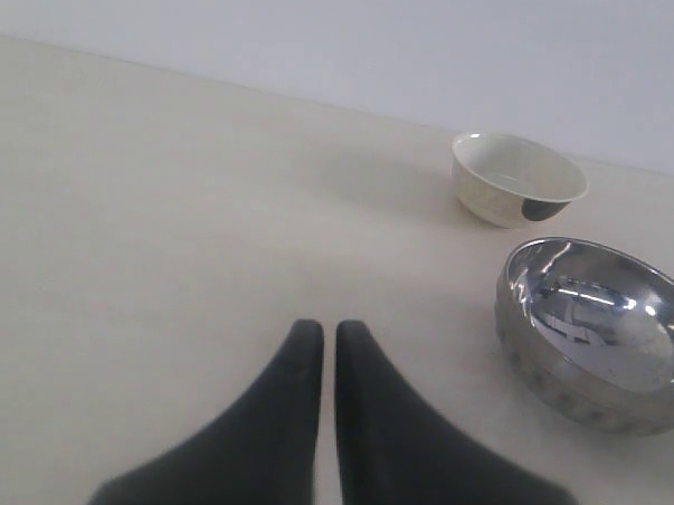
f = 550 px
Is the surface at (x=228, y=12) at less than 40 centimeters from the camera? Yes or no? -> No
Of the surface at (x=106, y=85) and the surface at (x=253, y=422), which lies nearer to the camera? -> The surface at (x=253, y=422)
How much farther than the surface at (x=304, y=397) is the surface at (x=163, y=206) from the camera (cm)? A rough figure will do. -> 36 centimeters
